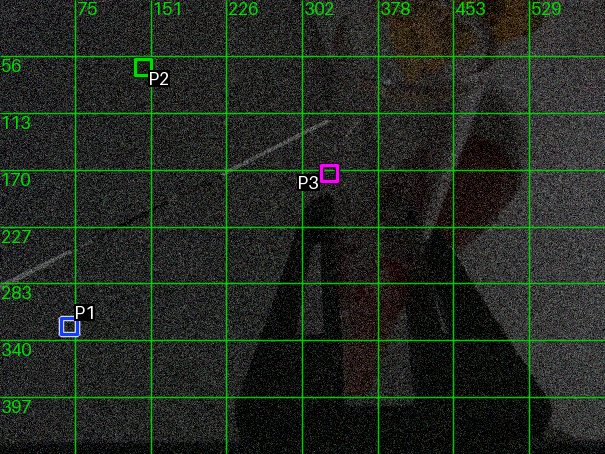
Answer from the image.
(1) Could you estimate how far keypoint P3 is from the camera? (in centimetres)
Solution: That's 43.5 cm.
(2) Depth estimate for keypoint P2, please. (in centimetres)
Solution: Estimated at 34.6 cm.
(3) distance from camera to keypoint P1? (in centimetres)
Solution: Looks like 33.9 cm.
